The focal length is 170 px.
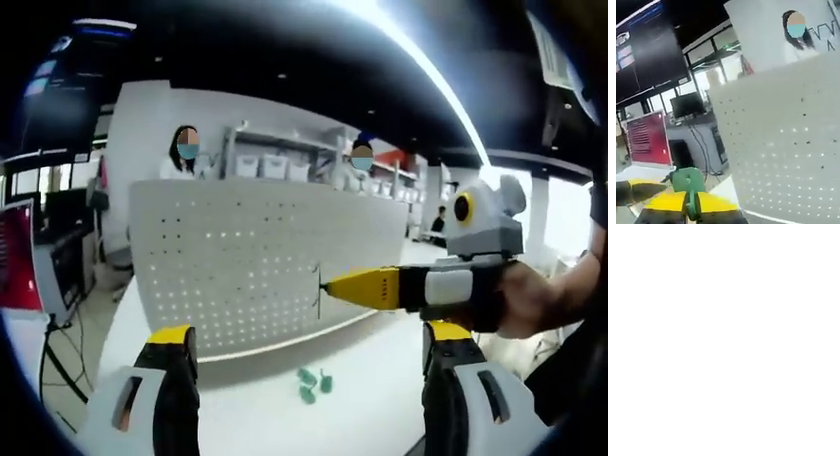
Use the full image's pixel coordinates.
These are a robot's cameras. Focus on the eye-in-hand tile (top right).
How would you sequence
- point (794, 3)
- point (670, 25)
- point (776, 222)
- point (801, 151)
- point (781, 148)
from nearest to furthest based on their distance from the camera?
point (801, 151) → point (781, 148) → point (776, 222) → point (670, 25) → point (794, 3)

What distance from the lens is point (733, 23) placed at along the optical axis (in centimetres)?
271.8

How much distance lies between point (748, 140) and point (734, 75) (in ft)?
12.150

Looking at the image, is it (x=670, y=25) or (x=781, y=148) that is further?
(x=670, y=25)

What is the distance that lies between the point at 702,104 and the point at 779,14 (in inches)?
81.36

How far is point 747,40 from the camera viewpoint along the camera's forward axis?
2689 millimetres

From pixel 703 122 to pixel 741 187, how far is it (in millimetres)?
2179

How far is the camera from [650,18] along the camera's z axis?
510 millimetres

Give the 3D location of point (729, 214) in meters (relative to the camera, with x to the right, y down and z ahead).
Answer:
(0.003, 0.052, 0.075)

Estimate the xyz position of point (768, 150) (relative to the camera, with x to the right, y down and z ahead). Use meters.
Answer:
(0.088, 0.079, 0.346)

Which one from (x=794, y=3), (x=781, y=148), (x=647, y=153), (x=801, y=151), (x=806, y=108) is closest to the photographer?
(x=806, y=108)

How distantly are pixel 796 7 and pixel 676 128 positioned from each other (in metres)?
2.773

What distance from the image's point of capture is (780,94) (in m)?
0.296

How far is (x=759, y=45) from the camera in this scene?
2.625 meters

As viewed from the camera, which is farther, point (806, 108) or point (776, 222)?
point (776, 222)

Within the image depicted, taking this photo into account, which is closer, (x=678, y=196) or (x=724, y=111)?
(x=678, y=196)

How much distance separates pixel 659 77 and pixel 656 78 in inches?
0.44

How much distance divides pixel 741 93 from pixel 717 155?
230.3cm

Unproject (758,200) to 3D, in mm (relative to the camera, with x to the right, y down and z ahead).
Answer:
(90, 227, 402)

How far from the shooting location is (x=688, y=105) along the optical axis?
2.943 m

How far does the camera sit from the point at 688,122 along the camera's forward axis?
8.989ft

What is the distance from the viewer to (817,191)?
11.42 inches

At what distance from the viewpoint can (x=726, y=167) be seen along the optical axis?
260.9cm
